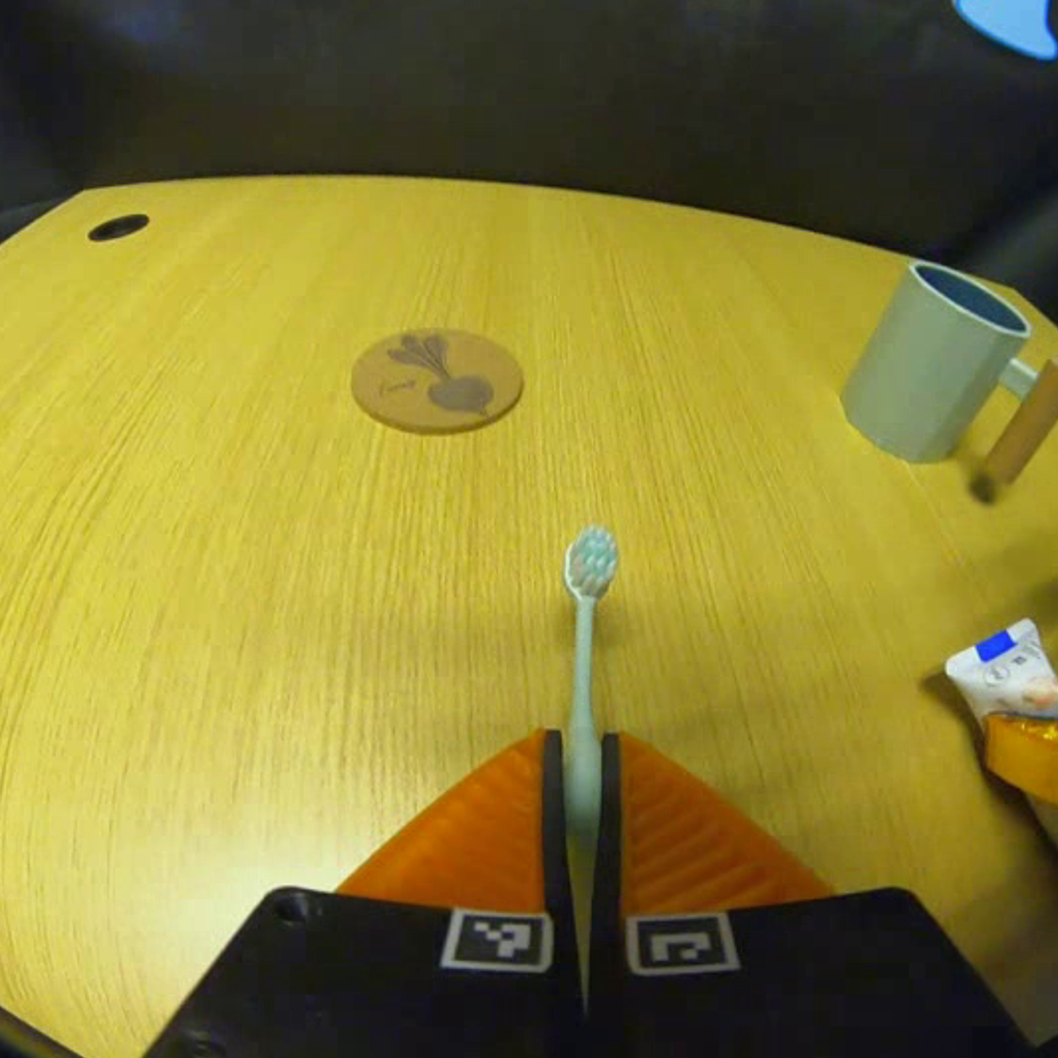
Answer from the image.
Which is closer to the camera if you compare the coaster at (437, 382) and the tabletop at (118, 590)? the tabletop
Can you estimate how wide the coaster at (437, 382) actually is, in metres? 0.080 m
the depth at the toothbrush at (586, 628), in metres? 0.170 m
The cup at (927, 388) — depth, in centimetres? 27.2 cm
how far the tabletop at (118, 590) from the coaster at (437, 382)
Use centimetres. 16.7 cm
